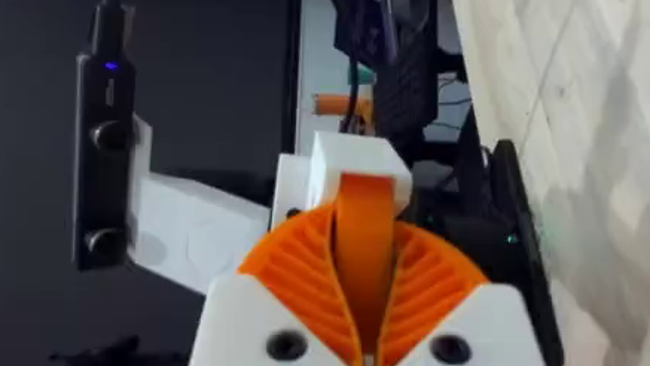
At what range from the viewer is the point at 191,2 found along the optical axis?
340.3 centimetres

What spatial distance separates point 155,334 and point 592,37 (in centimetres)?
230.3

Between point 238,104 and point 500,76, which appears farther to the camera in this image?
point 238,104

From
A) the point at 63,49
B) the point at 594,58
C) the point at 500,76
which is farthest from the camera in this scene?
the point at 63,49

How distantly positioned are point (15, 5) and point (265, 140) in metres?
1.381

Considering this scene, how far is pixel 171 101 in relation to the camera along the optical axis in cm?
322.9

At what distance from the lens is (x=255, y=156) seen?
3145 mm

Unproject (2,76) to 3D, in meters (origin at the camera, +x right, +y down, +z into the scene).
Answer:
(-1.511, -0.498, 2.662)

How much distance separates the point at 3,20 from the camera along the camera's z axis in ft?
9.016

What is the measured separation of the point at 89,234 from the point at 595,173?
311 millimetres

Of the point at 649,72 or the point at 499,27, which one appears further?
the point at 499,27

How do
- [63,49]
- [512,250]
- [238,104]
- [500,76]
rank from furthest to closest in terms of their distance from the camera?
[238,104] > [63,49] > [500,76] > [512,250]

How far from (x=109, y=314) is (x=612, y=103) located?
2.380 metres

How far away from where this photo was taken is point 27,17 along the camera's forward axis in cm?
276.0

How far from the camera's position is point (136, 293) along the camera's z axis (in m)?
2.394

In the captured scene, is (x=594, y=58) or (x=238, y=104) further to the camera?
(x=238, y=104)

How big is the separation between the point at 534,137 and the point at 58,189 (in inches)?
97.70

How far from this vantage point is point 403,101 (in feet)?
3.571

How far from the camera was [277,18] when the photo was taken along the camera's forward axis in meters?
3.411

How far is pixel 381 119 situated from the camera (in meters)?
1.340

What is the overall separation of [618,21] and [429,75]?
60.2 cm

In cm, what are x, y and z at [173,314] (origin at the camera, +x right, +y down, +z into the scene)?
(-65.5, 57.3, 238.1)

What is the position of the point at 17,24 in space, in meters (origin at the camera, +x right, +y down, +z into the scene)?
(-1.484, -0.764, 2.746)
